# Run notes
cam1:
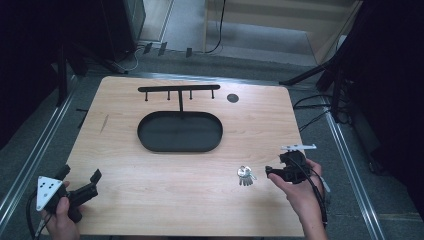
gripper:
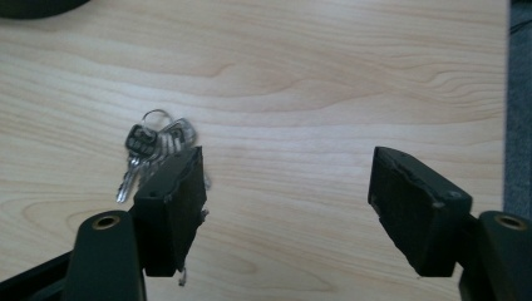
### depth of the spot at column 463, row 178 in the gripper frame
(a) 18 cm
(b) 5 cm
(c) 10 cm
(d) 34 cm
a

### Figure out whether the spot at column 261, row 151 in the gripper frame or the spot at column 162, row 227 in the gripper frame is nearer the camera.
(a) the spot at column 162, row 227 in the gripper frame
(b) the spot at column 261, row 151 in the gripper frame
a

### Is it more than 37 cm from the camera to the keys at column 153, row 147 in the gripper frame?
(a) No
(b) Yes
a

